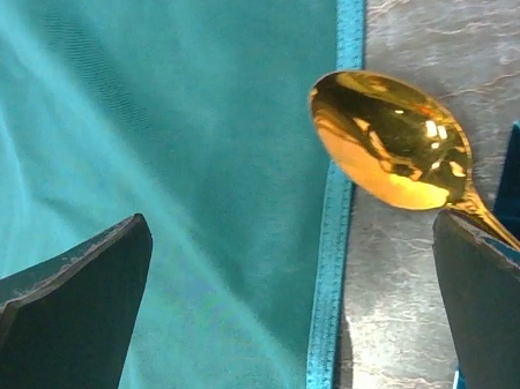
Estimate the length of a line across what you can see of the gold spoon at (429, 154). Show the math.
Actual size ≈ 3.1 cm
Endpoints: (400, 207), (451, 114)
Apparent size = √((451 - 400)² + (207 - 114)²) = 106 px
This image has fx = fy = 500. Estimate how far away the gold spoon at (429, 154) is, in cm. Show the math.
Depth = focal length × actual size / apparent size = 500 × 3.1 / 106 = 14.6 cm
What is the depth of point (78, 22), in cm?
23.3
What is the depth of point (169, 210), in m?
0.21
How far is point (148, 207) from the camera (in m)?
0.21
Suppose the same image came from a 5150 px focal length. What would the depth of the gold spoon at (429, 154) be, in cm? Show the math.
Depth = focal length × actual size / apparent size = 5150 × 3.1 / 106 = 150.6 cm
